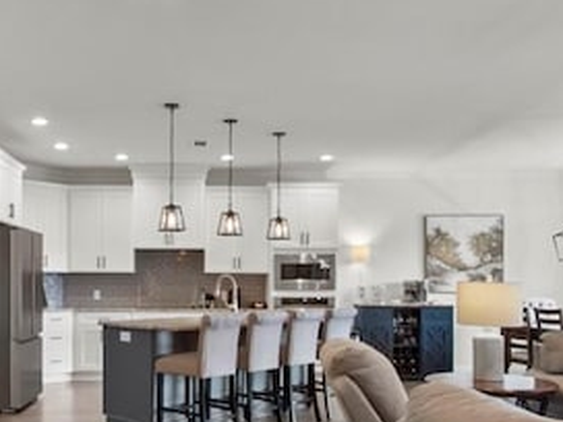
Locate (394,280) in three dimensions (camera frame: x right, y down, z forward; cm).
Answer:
(152, 99, 886)

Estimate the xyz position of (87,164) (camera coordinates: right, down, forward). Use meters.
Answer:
(-2.48, -0.58, 7.82)

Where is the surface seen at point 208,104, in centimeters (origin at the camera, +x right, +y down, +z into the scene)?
(-63, -87, 527)

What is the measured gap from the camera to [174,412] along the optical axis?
4851mm

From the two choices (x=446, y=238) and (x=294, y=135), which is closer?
(x=294, y=135)

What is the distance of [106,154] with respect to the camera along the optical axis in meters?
7.16

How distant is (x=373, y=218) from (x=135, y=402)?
4886 mm

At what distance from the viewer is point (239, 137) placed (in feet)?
21.3

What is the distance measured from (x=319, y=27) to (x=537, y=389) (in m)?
2.45

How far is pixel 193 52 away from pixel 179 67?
0.30 meters

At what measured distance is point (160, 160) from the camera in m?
7.58

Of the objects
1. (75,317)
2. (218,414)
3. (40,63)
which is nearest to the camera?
(40,63)

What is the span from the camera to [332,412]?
5999 millimetres

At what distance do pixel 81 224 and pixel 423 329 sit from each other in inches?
180

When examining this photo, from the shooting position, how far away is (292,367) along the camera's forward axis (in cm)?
595

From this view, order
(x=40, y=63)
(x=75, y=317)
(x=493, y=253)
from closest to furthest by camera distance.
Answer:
(x=40, y=63) < (x=75, y=317) < (x=493, y=253)

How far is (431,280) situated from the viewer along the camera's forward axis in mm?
8848

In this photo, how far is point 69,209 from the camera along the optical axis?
797 cm

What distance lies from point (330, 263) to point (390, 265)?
1.00 metres

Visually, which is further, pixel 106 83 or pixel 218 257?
pixel 218 257

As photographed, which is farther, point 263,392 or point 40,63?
point 263,392

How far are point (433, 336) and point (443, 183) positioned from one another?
223 cm

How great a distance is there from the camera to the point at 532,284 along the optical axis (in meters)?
9.01
